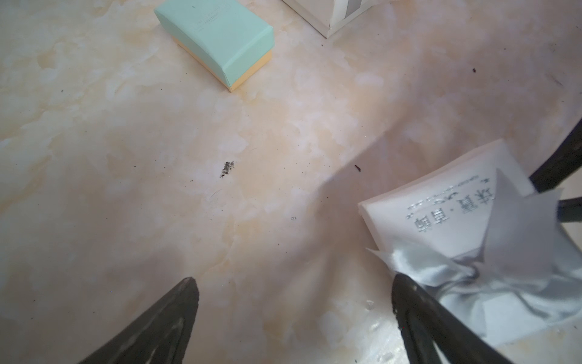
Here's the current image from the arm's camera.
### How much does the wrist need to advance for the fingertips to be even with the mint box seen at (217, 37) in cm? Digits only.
11.2

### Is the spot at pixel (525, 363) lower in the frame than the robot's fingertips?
yes

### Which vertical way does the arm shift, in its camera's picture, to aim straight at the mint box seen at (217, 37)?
up

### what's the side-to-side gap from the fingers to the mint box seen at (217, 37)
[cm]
left 5.6

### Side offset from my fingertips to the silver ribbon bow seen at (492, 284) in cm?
right 8.3

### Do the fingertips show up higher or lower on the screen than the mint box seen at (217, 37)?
lower

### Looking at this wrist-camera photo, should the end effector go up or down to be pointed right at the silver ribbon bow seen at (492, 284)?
up

